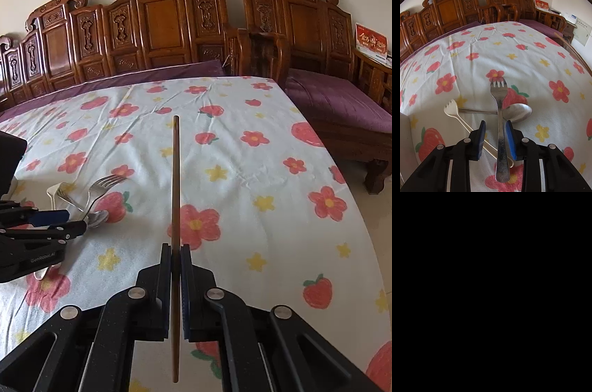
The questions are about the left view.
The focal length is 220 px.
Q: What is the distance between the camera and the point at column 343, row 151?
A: 67.9 cm
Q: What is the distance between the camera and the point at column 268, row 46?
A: 62.6 cm
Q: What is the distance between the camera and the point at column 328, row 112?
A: 60.6 cm
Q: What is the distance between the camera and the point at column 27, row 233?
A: 14.0 cm
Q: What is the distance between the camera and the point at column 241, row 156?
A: 30.0 cm
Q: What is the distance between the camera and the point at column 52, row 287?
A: 17.9 cm
